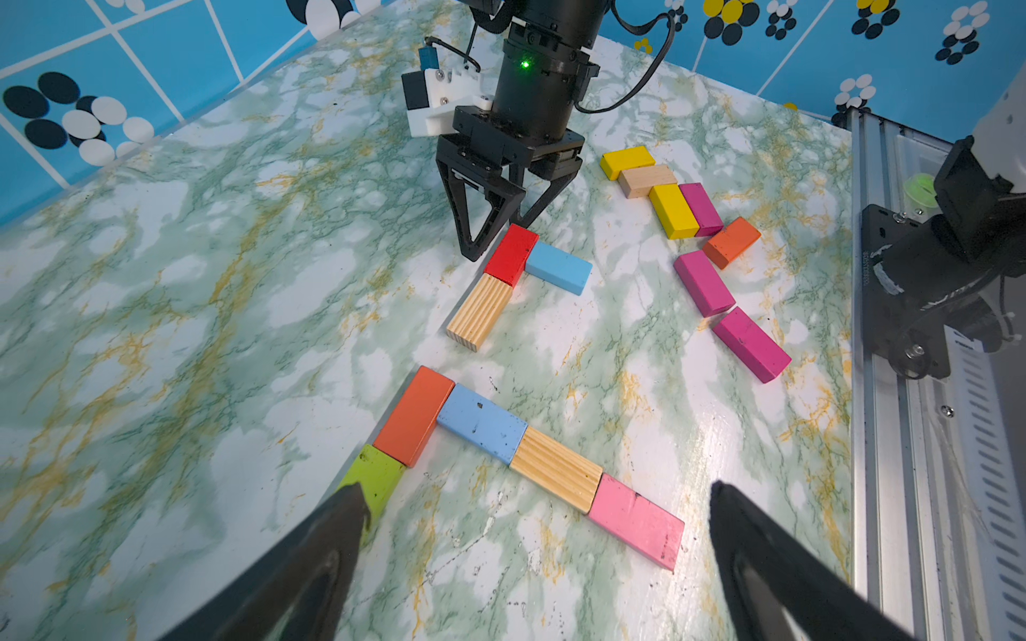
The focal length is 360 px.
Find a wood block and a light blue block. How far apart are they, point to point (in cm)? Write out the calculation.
Wood block: at (546, 461), depth ≈ 24.9 cm
Light blue block: at (472, 417), depth ≈ 25.7 cm
Difference in the image plane ≈ 5.9 cm
Depth difference = 25.7 − 24.9 = 0.8 cm
Straight-line distance = √(difference in the image plane² + depth difference²) = √(5.9² + 0.8²) = 6.0 cm
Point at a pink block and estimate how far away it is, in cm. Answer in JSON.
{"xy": [625, 513], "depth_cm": 23.8}
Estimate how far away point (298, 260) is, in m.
0.320
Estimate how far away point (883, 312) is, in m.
0.355
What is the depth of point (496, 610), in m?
0.218
